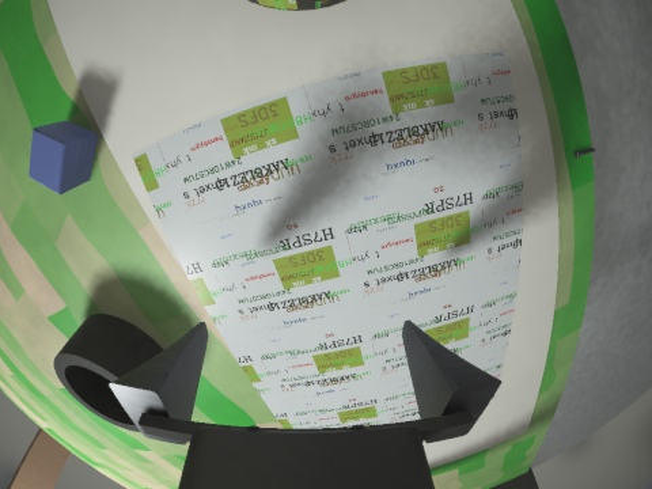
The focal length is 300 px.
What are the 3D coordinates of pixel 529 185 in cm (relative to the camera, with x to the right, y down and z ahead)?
(12.2, -3.5, 15.0)

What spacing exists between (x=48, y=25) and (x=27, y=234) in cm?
16.0

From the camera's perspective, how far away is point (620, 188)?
0.916 m

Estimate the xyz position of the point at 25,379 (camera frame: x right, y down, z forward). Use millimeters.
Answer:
(-452, 209, 255)

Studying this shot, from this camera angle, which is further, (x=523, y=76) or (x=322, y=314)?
(x=322, y=314)

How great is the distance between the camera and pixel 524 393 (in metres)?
0.250

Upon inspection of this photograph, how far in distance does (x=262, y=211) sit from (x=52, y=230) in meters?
0.166

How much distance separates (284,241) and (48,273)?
206mm

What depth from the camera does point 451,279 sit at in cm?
17.6

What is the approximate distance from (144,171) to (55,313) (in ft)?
0.612

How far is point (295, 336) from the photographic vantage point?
7.60 inches

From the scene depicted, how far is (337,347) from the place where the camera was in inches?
7.81

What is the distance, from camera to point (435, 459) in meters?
0.308

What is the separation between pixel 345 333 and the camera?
193 mm

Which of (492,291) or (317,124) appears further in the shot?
(492,291)

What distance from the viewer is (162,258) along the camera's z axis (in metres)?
0.166

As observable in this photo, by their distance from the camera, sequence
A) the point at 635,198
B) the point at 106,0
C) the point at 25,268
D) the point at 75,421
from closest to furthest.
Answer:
the point at 106,0 → the point at 25,268 → the point at 75,421 → the point at 635,198
